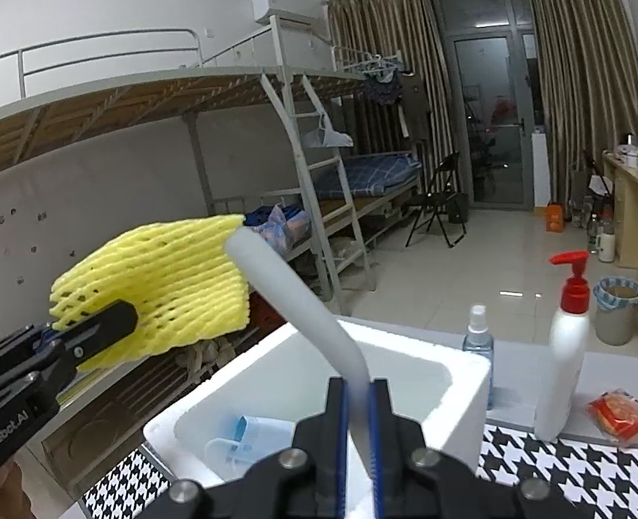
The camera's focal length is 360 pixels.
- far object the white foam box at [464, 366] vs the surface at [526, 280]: surface at [526, 280]
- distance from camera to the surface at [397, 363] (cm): 24
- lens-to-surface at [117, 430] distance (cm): 139
